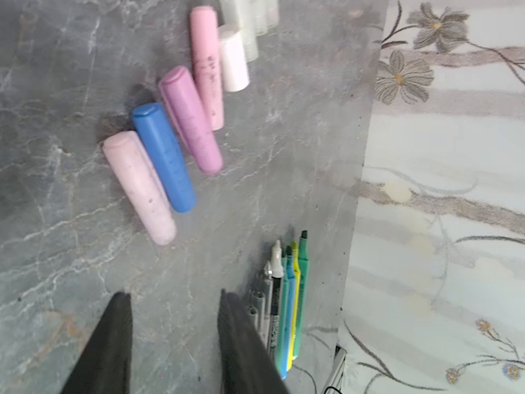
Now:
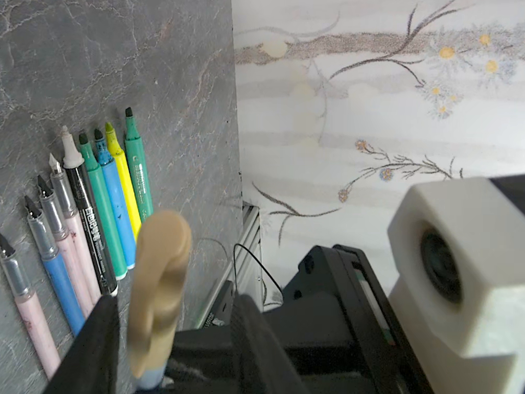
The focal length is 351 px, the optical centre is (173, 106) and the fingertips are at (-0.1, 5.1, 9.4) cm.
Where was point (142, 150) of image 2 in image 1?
[306, 271]
